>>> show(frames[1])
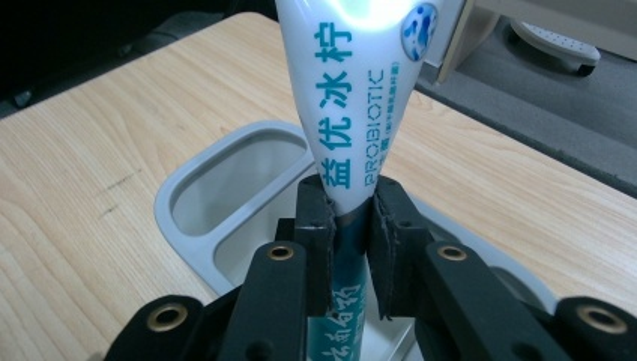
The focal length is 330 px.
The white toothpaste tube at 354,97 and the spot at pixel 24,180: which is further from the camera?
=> Looks like the spot at pixel 24,180.
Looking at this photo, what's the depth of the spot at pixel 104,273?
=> About 22.5 centimetres.
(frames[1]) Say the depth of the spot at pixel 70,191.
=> Its depth is about 26.2 centimetres.
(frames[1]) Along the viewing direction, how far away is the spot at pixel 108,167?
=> The spot at pixel 108,167 sits about 27.9 centimetres away.
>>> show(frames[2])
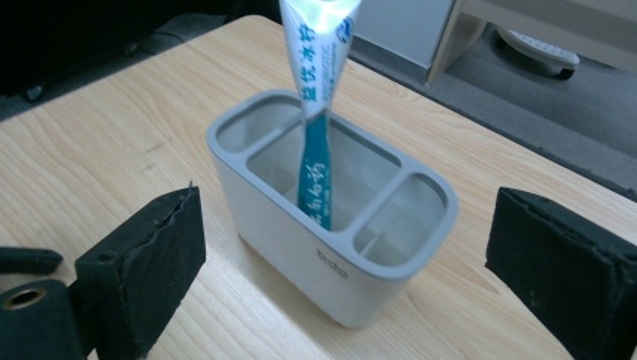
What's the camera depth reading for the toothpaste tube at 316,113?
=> Roughly 18.0 centimetres.
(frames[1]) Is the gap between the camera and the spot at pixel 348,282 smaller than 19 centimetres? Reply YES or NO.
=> YES
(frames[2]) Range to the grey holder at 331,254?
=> About 16.4 centimetres from the camera.
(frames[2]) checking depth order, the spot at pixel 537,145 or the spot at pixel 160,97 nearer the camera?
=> Pretty sure it's the spot at pixel 160,97.
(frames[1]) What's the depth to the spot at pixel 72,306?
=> It's roughly 21.1 centimetres from the lens.
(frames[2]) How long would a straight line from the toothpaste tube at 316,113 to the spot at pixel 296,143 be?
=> It comes to 4.8 centimetres.
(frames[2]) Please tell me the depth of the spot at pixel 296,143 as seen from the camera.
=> It's 22.5 centimetres away.
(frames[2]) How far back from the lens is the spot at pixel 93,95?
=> 38.6 centimetres or so.
